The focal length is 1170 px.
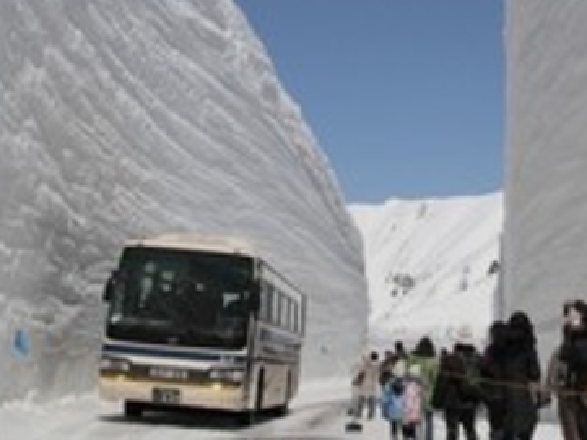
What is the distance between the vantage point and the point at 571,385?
33.2 ft

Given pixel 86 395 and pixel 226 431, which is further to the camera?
pixel 86 395

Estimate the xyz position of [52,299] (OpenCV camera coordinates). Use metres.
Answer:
(-4.76, 1.59, 23.68)

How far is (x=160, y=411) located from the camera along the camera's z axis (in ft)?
72.6

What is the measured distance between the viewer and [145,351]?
18250mm

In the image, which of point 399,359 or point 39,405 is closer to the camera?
point 399,359

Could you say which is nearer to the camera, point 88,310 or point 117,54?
point 88,310

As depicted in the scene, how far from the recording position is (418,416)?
46.3 feet

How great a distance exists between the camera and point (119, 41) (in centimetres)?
3197

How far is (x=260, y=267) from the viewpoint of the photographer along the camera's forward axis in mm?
19165

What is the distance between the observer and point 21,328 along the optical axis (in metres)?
19.5

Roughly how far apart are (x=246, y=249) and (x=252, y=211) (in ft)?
83.3

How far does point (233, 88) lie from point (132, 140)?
40.7 ft

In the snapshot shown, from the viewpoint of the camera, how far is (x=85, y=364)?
86.8 feet

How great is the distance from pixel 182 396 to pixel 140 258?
7.53ft

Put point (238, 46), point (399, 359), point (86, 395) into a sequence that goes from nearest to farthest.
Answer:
point (399, 359)
point (86, 395)
point (238, 46)

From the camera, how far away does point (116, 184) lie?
98.9ft

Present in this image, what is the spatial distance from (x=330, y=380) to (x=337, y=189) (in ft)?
38.3

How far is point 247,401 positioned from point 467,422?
6.26 m

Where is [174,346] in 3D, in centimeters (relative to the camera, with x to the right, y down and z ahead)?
(-183, 196, 1830)

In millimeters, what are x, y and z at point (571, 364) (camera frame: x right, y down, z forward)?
(2392, 1247, 9932)

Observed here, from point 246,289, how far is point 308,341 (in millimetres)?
32287

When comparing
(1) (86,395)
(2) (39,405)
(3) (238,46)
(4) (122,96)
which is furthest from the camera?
(3) (238,46)
